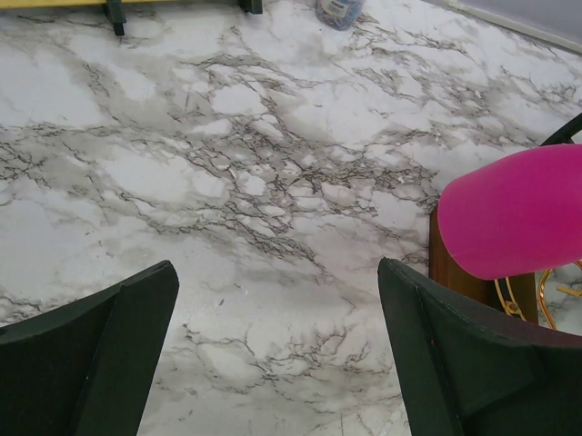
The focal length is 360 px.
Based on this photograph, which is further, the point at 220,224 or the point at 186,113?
the point at 186,113

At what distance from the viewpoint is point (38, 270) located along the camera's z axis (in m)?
0.281

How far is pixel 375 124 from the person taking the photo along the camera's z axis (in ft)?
1.393

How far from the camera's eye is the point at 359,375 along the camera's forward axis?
32.9 centimetres

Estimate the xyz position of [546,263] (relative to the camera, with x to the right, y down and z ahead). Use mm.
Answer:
(164, 27, 229)

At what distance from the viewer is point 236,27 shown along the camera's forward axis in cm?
40.9

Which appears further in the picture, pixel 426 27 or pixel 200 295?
pixel 426 27

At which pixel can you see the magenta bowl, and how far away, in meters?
(518, 213), 0.216 meters

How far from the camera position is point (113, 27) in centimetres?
36.3

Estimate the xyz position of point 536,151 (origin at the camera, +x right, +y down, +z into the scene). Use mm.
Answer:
(153, -45, 223)

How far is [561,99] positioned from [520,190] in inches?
18.38

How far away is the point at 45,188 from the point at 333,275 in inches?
10.54

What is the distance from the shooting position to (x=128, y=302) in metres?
0.104

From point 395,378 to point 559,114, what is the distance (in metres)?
0.480

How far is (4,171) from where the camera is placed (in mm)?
295

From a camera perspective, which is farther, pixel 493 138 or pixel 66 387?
pixel 493 138

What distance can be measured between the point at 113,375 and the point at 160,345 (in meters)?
0.032

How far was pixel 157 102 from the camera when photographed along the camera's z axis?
35.3 centimetres
